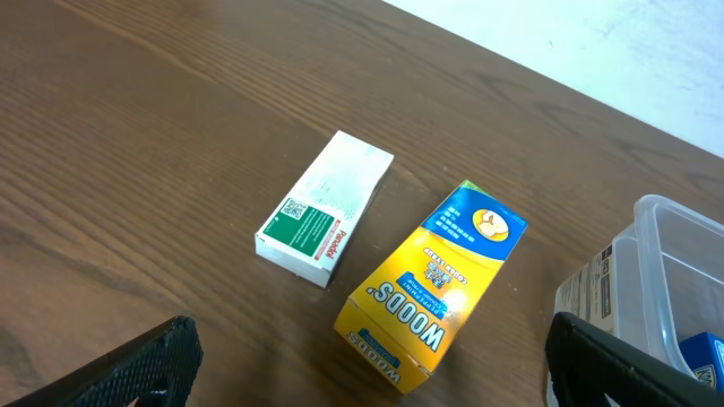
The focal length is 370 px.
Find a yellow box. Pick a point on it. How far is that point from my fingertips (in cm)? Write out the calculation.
Where the fingertips would meet: at (361, 334), depth ~ 9.5 cm
Yellow box: at (408, 309), depth ~ 19.8 cm
Ahead = object depth - fingertip depth = 19.8 - 9.5 = 10.3 cm
Right of the fingertips ~ 2.4 cm
Down from the fingertips ~ 2.3 cm
Distance = sqrt(ahead**2 + right**2 + down**2) = sqrt(10.3**2 + 2.4**2 + 2.3**2) = 10.8 cm
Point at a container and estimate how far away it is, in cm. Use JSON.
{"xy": [647, 288], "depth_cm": 17.8}
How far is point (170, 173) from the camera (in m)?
0.262
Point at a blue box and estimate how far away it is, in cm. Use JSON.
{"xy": [703, 348], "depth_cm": 24.1}
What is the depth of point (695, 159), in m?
0.493
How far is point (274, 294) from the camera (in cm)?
22.7
